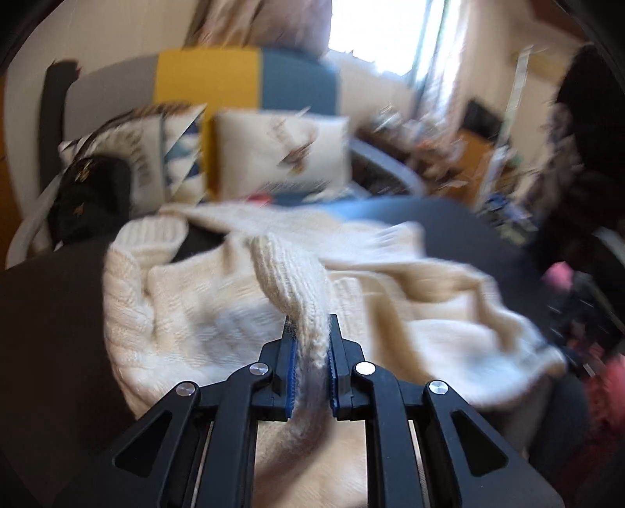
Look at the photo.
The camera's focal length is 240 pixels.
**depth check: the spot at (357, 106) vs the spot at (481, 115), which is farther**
the spot at (481, 115)

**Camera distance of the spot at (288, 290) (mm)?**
103 mm

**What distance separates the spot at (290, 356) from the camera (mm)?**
86 mm

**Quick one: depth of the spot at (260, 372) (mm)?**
75 mm

